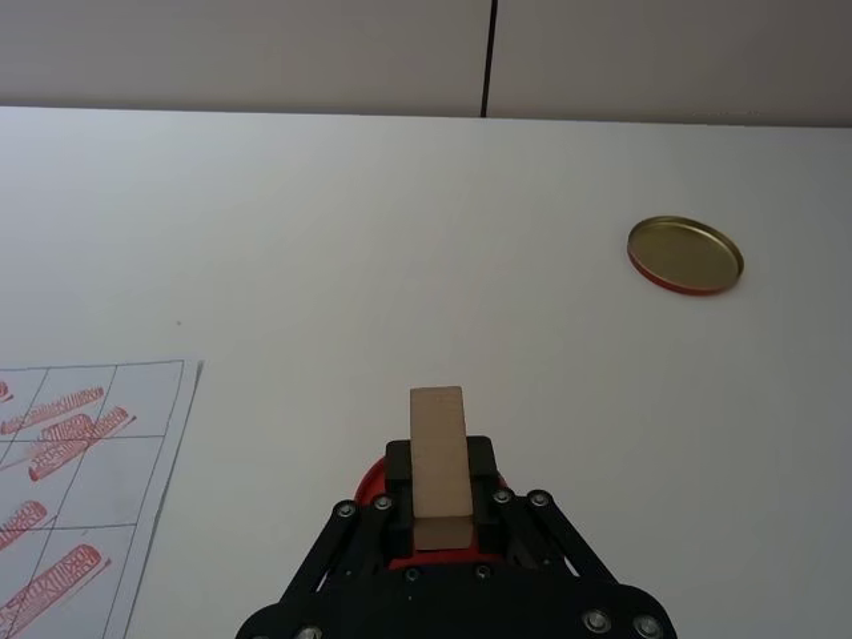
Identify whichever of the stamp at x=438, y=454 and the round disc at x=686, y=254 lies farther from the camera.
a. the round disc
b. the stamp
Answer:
a. the round disc
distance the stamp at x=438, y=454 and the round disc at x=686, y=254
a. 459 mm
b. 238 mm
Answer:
b. 238 mm
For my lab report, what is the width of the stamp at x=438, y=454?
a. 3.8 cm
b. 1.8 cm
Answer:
b. 1.8 cm
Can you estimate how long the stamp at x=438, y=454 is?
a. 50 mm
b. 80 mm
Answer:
a. 50 mm
